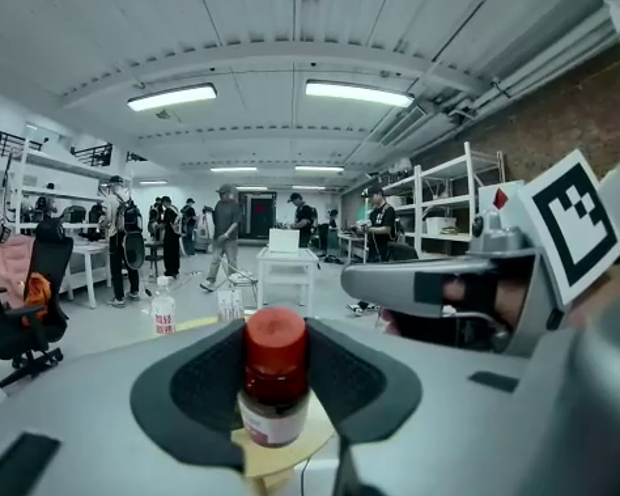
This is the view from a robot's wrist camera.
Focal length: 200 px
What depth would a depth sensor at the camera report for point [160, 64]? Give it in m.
1.15 m
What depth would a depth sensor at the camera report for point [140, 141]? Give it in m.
2.82 m
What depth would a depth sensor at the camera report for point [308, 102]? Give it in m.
2.40 m
